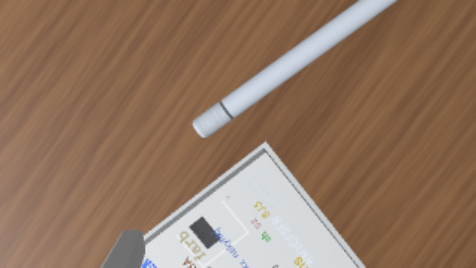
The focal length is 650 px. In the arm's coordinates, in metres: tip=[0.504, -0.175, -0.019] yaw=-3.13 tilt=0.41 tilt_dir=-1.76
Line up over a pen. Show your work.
Pen: at (343, 24)
Going straight down, the gripper lands at: (302, 182)
Error right in the image ≈ 0.014 m
Error up in the image ≈ 0.059 m
Image right, in the arm's axes = (cos(yaw), sin(yaw)) = (cos(-3.13), sin(-3.13)) = (-1.000, -0.012)
Image up, in the arm's axes = (-sin(yaw), cos(yaw)) = (0.012, -1.000)
Move = error right · image right + error up · image up = 0.014 · (-1.000, -0.012) + 0.059 · (0.012, -1.000) = (-0.013, -0.059) m
New position = tip + move = (0.504, -0.175) + (-0.013, -0.059) = (0.491, -0.234) m
Distance to move = √((-0.013)² + (-0.059)²) = 0.060 m
Lined up before moving (within 0.02 m)? 0.060 ≥ 0.02, so no
